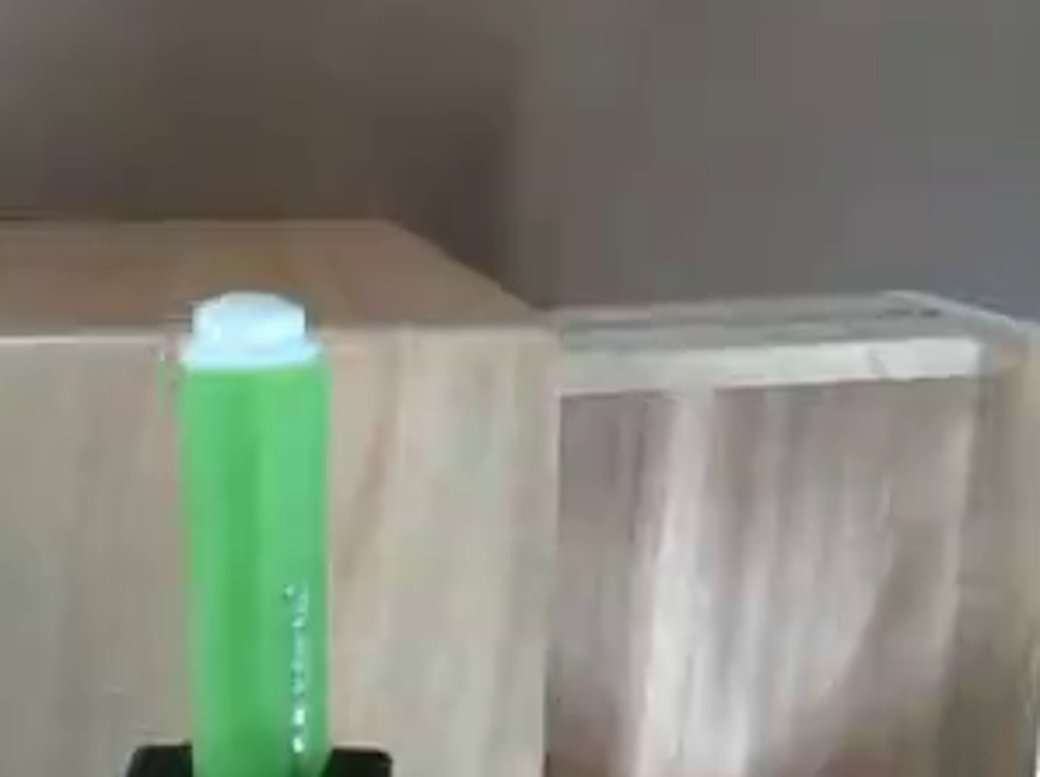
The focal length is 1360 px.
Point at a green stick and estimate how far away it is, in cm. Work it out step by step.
Position in the image: (257, 677)
Endpoints: (190, 747), (323, 747)
Size in pixels = 323 - 190 = 133 px
Physical size: about 1.5 cm
Depth = focal length * physical size / size in pixels = 1360 * 1.5 / 133 = 15.3 cm
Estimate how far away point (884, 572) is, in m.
0.338
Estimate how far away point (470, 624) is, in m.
0.266
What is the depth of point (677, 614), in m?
0.372
